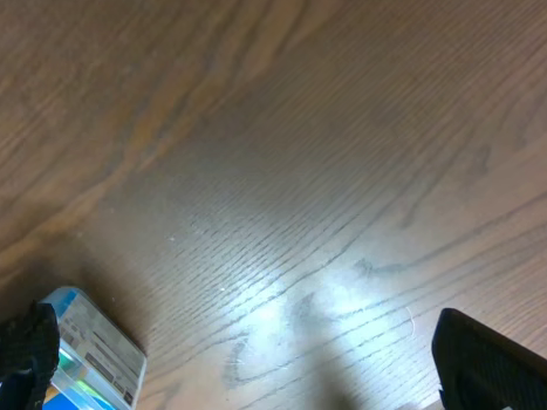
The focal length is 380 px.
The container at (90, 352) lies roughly 26.1 cm from the fingertips.
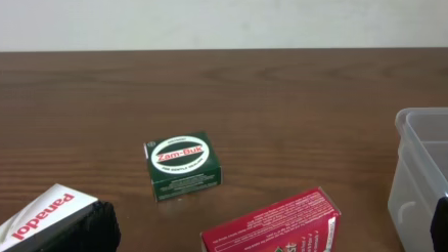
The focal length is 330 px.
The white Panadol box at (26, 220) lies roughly 25.5 cm from the fingertips.
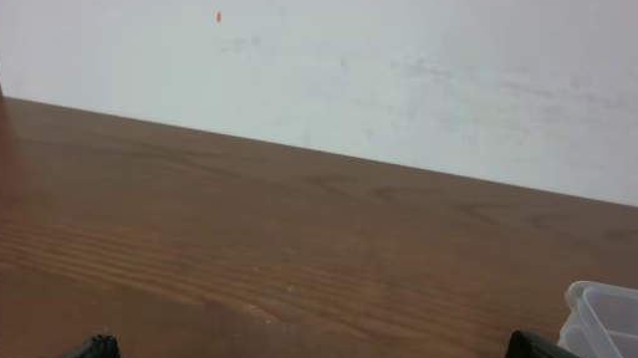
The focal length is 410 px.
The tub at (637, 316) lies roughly 26.6 cm from the fingertips.
